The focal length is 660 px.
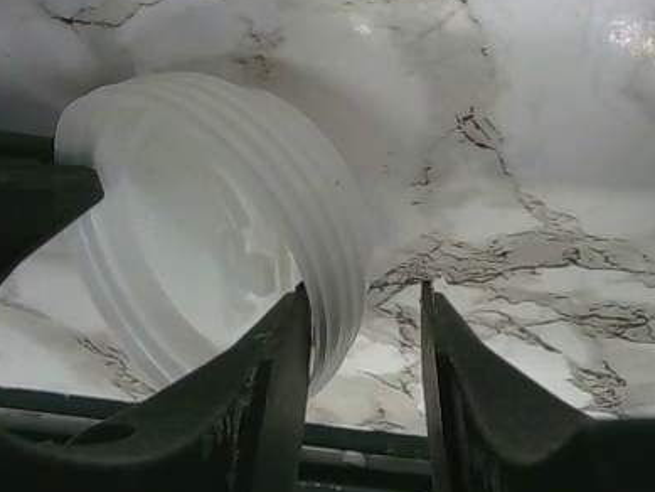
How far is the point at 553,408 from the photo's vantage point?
0.082 meters

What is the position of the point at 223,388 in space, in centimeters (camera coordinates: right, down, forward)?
(-1.4, 2.0, 9.4)

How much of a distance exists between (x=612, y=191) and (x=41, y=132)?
0.166 m

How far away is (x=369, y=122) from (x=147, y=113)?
0.057 meters

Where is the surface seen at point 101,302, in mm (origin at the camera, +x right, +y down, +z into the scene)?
(-67, 17, 204)

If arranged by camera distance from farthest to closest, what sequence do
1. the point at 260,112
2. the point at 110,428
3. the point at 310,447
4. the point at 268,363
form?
the point at 310,447
the point at 260,112
the point at 268,363
the point at 110,428

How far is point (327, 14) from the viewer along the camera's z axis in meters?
0.164

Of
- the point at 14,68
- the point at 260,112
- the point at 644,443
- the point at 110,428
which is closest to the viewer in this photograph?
the point at 644,443

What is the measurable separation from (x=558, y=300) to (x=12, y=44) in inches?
6.83

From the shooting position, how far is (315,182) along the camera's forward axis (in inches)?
6.23

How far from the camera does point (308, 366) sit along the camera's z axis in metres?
0.143

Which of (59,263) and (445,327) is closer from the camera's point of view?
(445,327)

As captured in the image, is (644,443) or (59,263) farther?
(59,263)

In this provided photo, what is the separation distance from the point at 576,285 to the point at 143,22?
14.3cm

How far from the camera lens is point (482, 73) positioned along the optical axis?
16.4cm

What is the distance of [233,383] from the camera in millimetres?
96

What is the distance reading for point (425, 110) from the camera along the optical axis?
173 millimetres

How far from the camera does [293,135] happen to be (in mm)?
167

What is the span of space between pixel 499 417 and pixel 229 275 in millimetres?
124

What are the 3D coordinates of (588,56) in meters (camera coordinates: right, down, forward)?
(0.064, -0.047, 0.156)

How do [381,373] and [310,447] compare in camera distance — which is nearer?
[381,373]

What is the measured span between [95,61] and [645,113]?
14.8 cm

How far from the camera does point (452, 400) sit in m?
0.091
